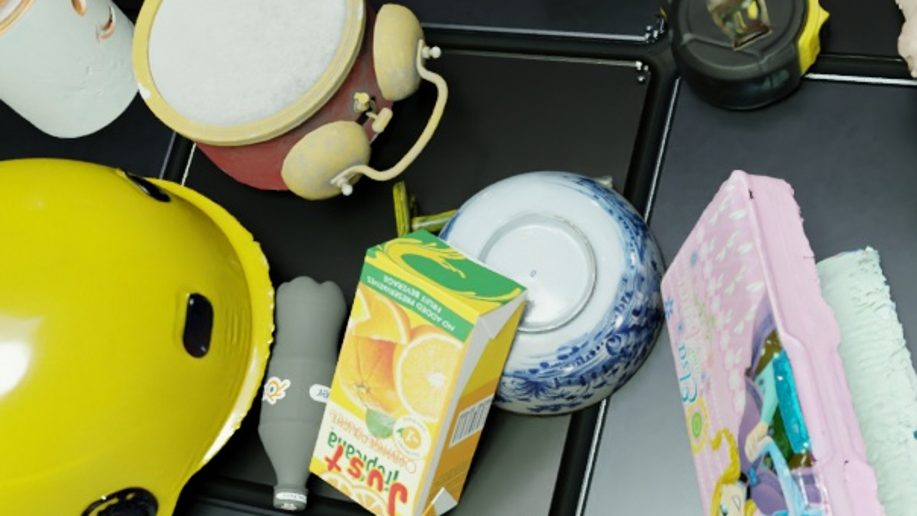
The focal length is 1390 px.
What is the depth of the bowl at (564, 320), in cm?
61.9
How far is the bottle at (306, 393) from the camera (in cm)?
66.0
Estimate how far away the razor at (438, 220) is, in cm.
66.4
